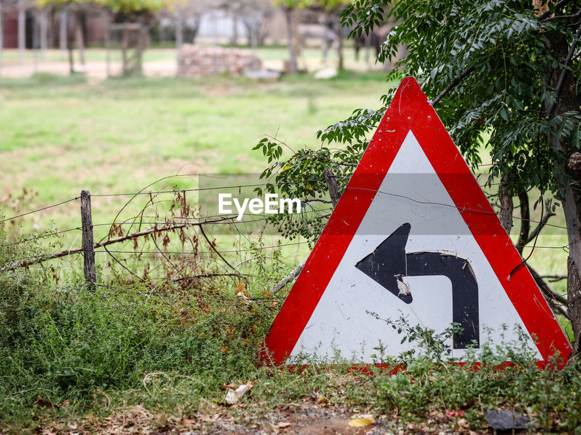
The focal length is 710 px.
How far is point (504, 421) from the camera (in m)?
3.348
